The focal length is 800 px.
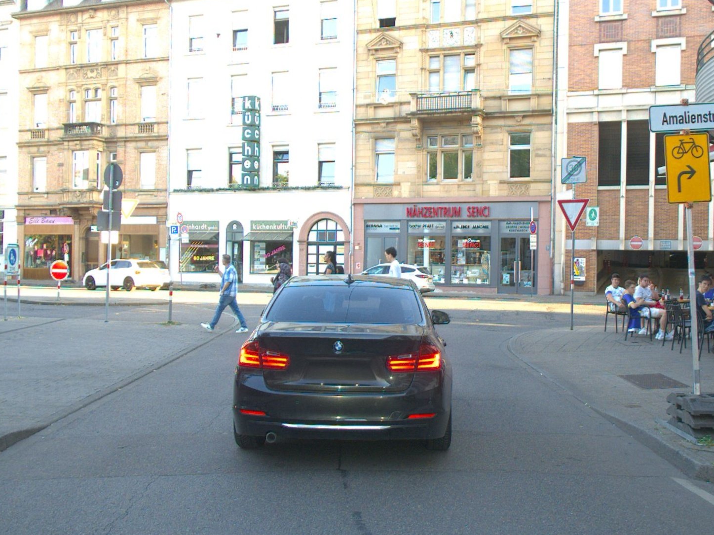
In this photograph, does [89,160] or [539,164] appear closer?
[539,164]

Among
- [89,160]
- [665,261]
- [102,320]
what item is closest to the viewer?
[102,320]

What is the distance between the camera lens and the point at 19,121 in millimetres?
52080

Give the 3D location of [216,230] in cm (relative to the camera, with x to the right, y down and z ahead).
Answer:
(-797, -205, 4607)

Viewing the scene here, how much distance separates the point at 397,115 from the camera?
41564mm

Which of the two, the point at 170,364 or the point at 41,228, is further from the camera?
the point at 41,228

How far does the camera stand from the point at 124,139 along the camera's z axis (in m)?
48.4

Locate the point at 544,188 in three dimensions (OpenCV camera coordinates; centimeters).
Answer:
(917, -372, 3851)

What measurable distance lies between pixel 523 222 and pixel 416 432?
34.2 m

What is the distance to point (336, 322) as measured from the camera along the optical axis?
5.95 meters

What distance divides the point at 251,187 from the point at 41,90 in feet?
53.9

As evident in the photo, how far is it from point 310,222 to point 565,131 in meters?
14.4

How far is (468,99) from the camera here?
1543 inches

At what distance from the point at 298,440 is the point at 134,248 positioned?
157 feet

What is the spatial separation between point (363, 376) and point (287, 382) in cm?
55

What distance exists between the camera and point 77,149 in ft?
160

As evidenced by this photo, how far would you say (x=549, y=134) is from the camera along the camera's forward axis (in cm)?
3843

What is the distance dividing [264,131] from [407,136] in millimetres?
8522

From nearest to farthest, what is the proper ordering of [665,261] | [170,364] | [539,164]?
[170,364]
[539,164]
[665,261]

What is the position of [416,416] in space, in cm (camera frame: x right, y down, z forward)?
(43, 104, 578)

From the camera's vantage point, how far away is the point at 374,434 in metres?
5.79

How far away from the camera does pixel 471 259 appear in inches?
1688

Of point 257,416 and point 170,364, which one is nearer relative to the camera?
point 257,416
